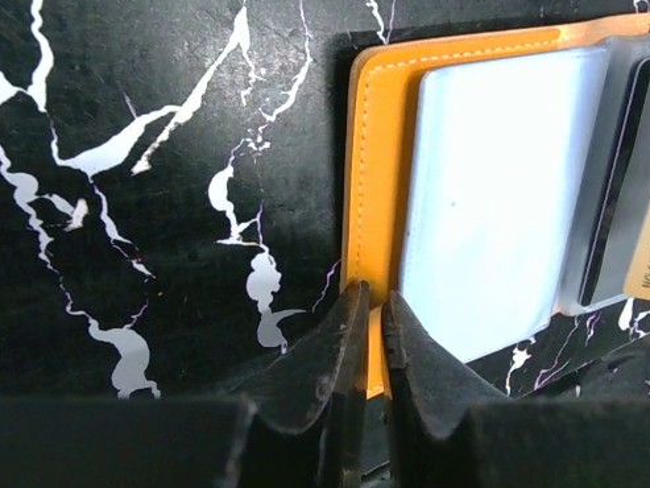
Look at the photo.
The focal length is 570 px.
Looking at point <603, 166> and point <13, 201>, the one further back is point <603, 166>.
The depth of point <114, 99> is 10.3 cm.
Point <545, 77> sits 13.5 cm from the camera.
In terms of distance to the camera, between point <244, 136> and point <487, 165> the larger belongs to point <487, 165>.
Looking through the camera, point <554, 37> is about 13.4 cm away.
The segment joining point <603, 166> and point <545, 77> has a length of 4.0 cm.
